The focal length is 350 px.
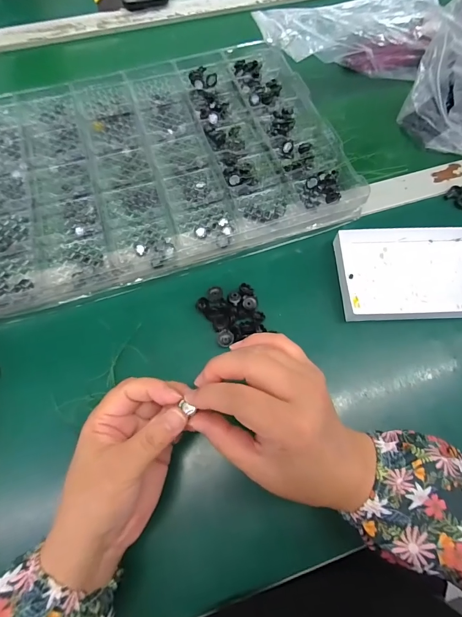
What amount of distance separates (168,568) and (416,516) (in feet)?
0.656

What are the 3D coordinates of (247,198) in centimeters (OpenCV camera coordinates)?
(2.0, -13.0, 40.3)

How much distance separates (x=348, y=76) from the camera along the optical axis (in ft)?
1.709

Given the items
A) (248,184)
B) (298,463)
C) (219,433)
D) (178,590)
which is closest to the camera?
(298,463)

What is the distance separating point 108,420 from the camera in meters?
0.248

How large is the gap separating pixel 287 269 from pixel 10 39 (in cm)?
56.9

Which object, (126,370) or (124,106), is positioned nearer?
(126,370)

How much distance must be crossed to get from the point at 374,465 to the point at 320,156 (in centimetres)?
35.2

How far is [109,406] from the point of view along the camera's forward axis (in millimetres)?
248

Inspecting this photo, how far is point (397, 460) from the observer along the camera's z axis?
0.816 ft

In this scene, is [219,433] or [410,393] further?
[410,393]

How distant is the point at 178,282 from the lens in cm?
38.5

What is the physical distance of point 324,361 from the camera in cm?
35.6

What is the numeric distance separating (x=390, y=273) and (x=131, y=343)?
290mm

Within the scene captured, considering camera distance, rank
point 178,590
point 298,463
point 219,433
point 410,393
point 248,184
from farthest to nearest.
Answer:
point 248,184, point 410,393, point 178,590, point 219,433, point 298,463

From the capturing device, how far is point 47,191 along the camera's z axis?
41.6cm

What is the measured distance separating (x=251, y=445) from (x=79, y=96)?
1.613 feet

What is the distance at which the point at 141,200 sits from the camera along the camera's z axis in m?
0.410

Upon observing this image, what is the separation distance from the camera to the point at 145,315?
37.2 centimetres

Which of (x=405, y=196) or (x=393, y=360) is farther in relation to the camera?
(x=405, y=196)

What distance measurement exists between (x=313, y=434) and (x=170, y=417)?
8.9 cm

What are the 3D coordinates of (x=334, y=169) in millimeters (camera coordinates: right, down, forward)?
(124, -167, 403)

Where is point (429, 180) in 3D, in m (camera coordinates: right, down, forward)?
(0.258, -0.166, 0.433)
